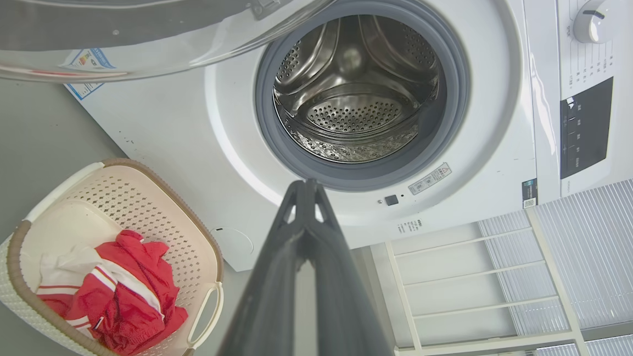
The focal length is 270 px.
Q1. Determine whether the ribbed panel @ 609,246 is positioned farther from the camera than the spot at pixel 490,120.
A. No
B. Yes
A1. B

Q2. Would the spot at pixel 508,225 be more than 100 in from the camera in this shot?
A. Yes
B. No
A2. B

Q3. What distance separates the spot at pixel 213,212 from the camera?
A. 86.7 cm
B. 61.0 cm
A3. B

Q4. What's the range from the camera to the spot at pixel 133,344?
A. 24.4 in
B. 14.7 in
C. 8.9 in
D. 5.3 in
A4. B

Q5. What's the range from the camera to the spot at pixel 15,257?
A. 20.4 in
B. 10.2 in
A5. B

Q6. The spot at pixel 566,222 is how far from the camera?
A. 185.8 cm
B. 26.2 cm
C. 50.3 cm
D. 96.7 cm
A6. A

